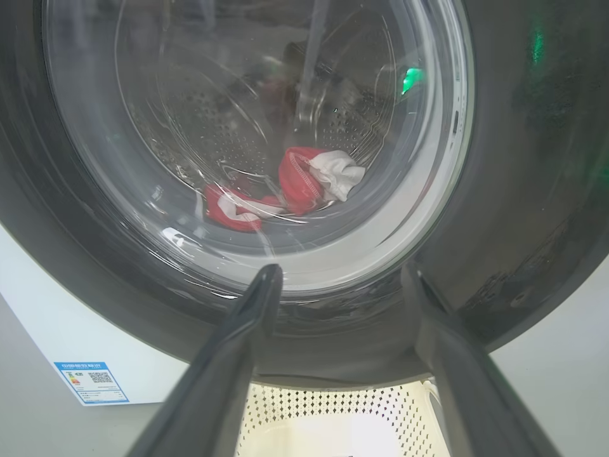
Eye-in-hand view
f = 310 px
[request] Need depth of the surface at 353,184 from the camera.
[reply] approximately 40.9 centimetres
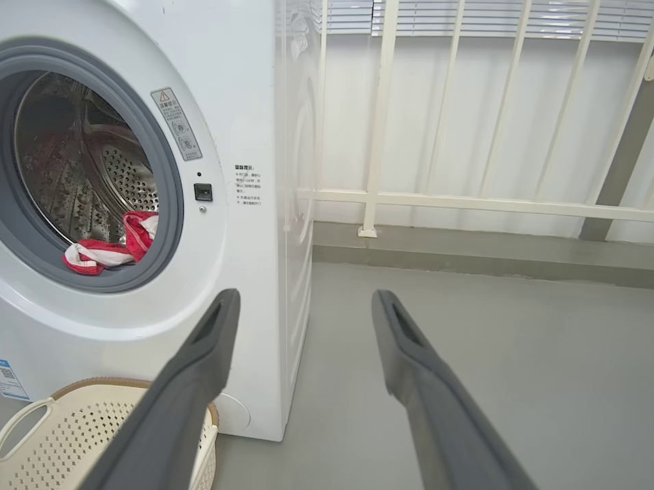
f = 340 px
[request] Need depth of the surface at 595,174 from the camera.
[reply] approximately 134.9 centimetres
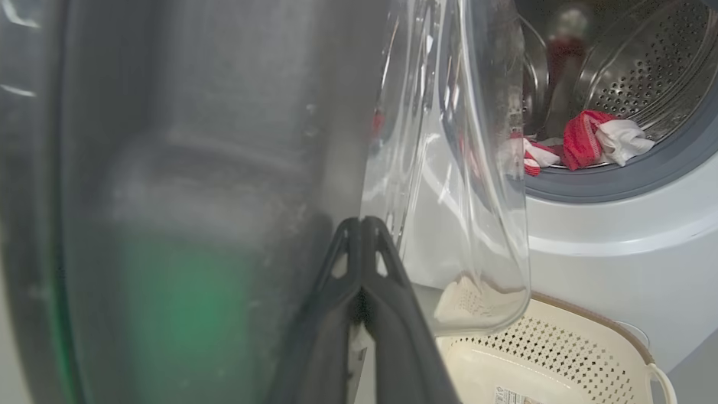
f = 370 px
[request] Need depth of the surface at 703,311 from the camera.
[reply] approximately 51.6 centimetres
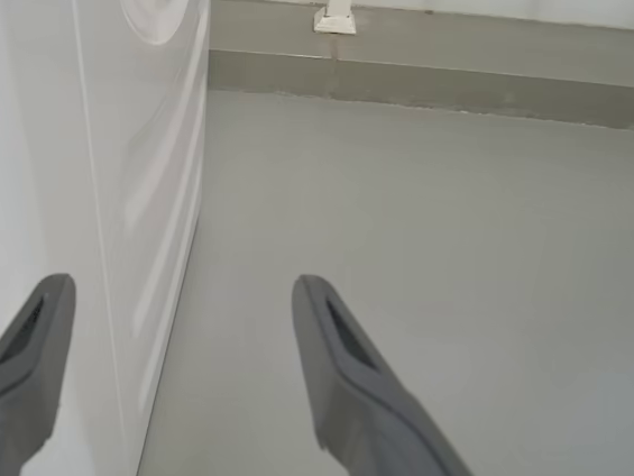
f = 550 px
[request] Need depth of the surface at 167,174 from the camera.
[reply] approximately 42.1 centimetres
